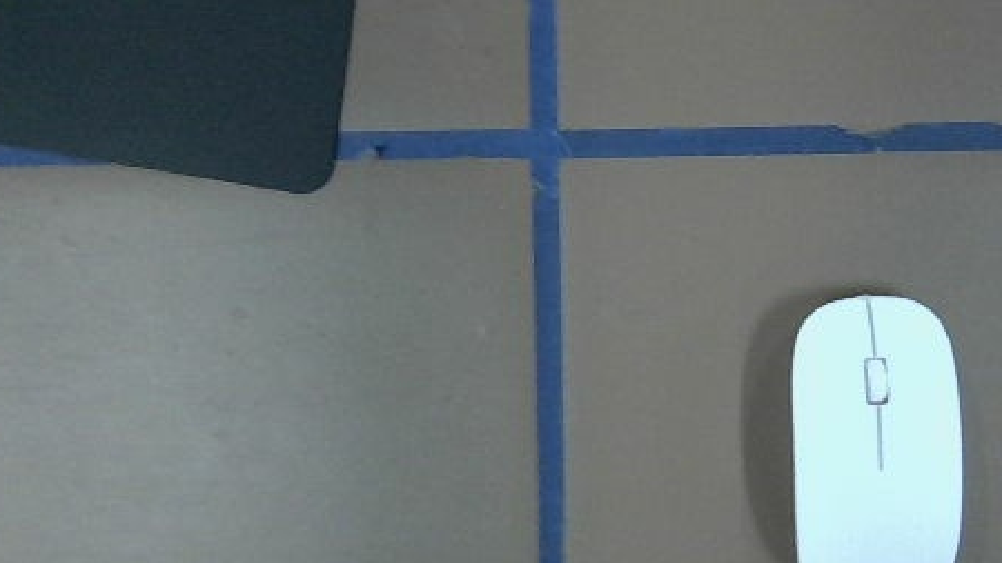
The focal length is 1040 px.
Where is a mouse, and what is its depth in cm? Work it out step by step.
Location: (876, 399)
Edge pixels: (793, 452), (959, 448)
Apparent span = √((959 - 793)² + (452 - 448)²) = 166 px
True span ≈ 5.7 cm
Depth = focal length × true span / apparent span = 1040 × 5.7 / 166 = 35.7 cm
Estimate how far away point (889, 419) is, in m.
0.35
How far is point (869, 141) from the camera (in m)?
0.36
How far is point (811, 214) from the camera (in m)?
0.37
